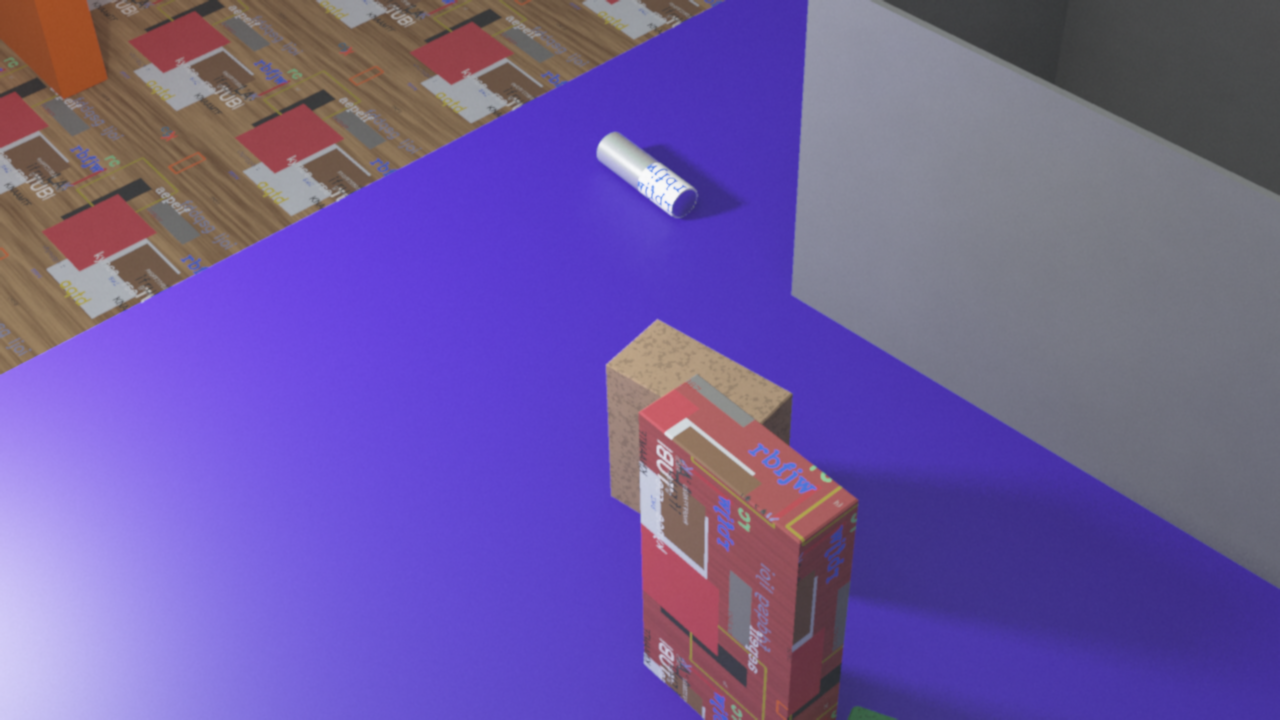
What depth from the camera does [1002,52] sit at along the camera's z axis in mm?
1141

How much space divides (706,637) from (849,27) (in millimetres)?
311

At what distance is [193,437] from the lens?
1.029m

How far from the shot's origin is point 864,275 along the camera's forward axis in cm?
104.3

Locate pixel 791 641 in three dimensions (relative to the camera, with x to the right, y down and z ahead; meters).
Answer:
(0.062, 0.116, 0.790)

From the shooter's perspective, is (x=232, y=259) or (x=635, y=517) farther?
(x=232, y=259)

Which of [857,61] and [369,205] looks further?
[369,205]

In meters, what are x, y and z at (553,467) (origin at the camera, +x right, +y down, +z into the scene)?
(-0.046, 0.057, 1.010)

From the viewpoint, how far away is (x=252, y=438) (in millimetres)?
1028

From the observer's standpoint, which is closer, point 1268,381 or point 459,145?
point 1268,381

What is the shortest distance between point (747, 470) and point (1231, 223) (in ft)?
0.824

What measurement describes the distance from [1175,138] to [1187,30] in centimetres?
7.7

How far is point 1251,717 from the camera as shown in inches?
35.26

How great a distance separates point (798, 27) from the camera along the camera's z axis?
1.280 metres

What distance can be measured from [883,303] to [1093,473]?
145 millimetres

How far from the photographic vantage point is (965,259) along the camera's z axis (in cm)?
97.8

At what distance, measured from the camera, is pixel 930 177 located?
3.158 feet
